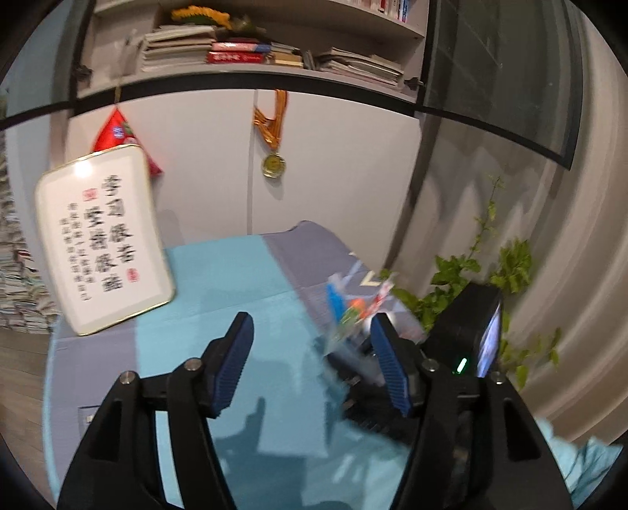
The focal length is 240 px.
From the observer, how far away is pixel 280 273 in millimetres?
407

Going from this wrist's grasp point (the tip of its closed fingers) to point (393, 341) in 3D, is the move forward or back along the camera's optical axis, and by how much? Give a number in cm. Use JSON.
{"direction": "back", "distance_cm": 4.0}

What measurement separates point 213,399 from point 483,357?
0.138 metres

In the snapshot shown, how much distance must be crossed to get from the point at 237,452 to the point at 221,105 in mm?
627

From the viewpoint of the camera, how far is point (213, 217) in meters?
0.606

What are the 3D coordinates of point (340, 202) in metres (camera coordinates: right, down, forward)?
(0.078, -0.166, 0.727)

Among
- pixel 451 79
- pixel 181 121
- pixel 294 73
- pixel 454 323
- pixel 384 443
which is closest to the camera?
pixel 454 323

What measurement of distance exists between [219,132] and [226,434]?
1.902 feet

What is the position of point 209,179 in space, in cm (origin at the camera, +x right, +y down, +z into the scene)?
(-26.7, -19.2, 54.2)

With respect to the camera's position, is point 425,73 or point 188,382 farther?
point 425,73

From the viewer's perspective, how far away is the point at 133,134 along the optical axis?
360mm

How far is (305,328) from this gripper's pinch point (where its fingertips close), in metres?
0.201

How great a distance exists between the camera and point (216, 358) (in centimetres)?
7.7

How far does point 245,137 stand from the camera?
1.695 ft

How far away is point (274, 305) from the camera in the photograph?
0.347 meters

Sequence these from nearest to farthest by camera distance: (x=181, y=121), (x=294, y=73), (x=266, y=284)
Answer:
(x=266, y=284)
(x=181, y=121)
(x=294, y=73)

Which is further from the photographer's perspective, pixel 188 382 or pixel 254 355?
pixel 254 355

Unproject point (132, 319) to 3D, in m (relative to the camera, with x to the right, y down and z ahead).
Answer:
(-0.266, 0.092, 0.267)

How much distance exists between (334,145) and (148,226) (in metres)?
0.511

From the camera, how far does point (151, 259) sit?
11.27 inches

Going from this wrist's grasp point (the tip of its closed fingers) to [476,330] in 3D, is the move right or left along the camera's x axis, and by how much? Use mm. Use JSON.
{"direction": "right", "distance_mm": 86}

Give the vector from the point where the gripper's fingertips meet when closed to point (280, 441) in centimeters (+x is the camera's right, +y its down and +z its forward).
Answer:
(-3.5, 15.2, 5.8)

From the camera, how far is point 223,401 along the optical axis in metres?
0.066

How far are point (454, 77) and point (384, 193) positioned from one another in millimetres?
489

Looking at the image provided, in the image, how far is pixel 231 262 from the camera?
1.352 feet

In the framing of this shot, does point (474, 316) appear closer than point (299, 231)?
Yes

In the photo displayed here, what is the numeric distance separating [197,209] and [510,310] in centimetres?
91.9
